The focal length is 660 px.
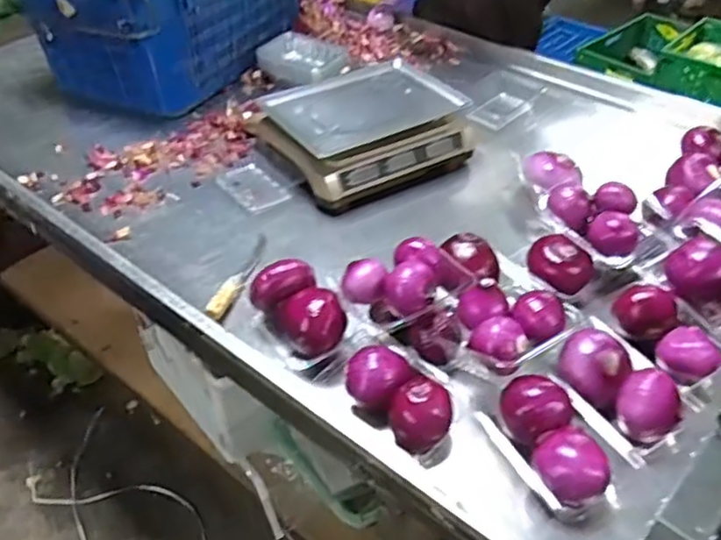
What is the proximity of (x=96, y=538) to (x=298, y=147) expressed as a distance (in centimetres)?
86.6

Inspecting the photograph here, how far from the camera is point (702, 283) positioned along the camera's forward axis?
29.49 inches

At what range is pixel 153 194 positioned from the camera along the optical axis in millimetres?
1031

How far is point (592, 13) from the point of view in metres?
2.128

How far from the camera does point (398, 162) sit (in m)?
1.002

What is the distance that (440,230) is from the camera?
103.4 centimetres

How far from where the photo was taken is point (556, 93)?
1.136 metres

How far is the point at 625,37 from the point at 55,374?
5.340ft

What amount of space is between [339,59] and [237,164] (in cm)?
31.8

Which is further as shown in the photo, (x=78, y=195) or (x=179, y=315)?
(x=78, y=195)

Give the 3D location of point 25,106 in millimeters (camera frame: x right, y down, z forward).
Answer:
(-630, -308, 1235)

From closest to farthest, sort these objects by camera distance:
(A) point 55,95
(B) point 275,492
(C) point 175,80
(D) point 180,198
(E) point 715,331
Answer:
(E) point 715,331 < (B) point 275,492 < (D) point 180,198 < (C) point 175,80 < (A) point 55,95

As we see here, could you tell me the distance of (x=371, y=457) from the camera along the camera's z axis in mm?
688

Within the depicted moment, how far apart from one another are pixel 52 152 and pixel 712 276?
1.019 m

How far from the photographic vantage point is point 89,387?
150.8cm

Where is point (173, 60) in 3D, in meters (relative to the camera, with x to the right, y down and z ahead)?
(-0.322, -0.359, 1.127)

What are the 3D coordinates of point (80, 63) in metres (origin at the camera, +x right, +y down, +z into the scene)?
(-0.506, -0.373, 1.185)

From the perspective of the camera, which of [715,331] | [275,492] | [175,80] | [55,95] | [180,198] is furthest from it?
[55,95]

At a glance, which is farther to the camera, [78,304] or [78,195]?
[78,304]

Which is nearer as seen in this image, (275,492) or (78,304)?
(275,492)

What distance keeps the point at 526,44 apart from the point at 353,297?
73.1 cm

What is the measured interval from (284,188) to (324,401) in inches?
16.39

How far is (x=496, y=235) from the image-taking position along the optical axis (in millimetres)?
1027
